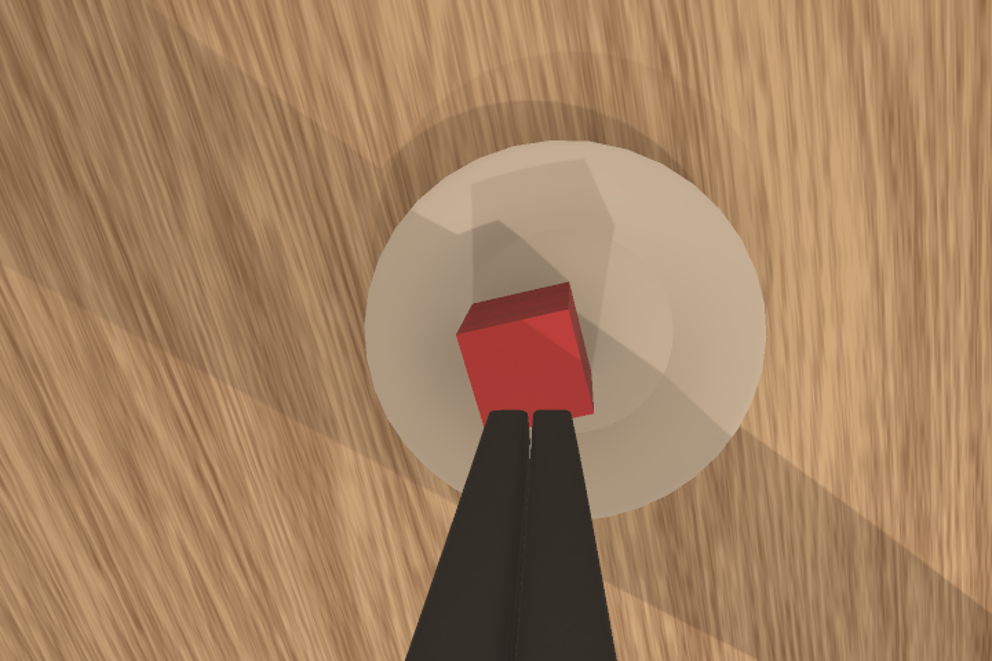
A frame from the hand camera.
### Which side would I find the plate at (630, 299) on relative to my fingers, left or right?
Easy: right.

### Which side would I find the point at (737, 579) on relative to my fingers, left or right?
Easy: right.

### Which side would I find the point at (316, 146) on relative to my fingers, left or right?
Easy: left.

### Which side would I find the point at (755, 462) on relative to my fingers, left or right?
Easy: right.

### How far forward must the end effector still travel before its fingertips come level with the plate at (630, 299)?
5.5 inches forward.

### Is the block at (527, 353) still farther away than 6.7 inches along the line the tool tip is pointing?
no

